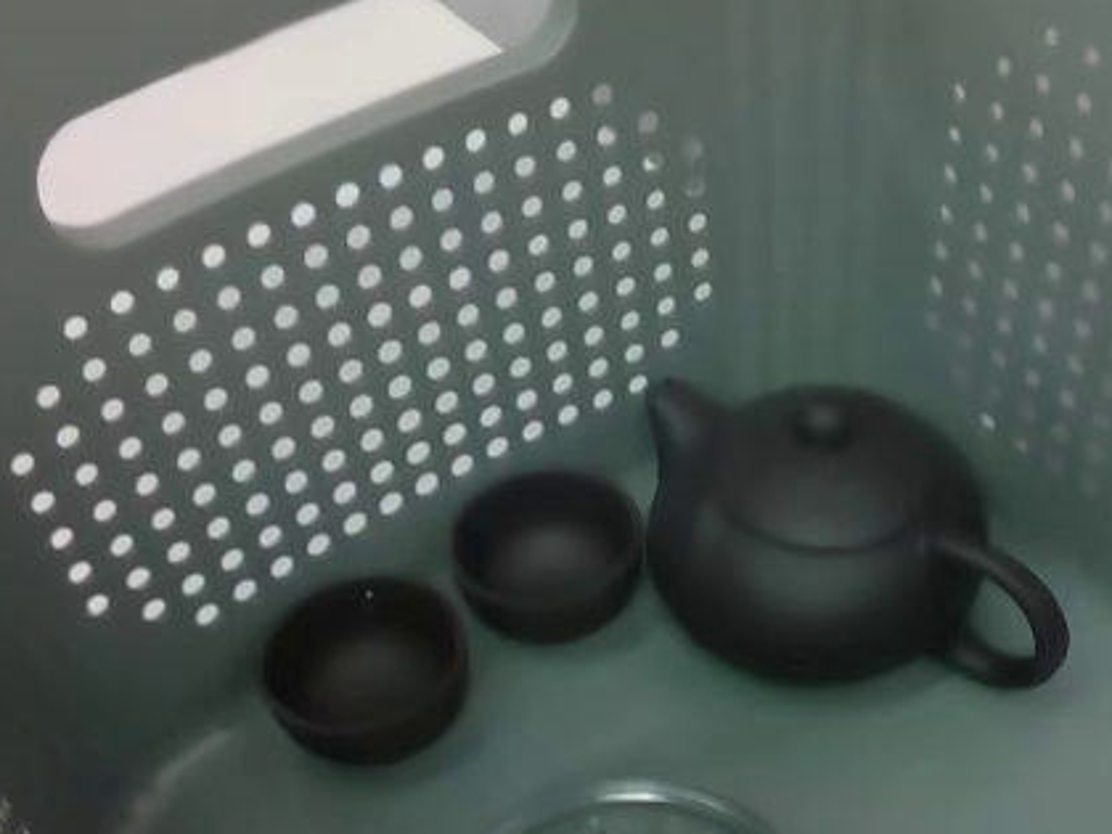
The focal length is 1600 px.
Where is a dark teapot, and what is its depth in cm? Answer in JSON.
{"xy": [816, 520], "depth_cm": 37.6}
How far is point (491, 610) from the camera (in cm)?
39.9
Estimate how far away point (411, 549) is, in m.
0.409
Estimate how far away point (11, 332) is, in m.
0.305
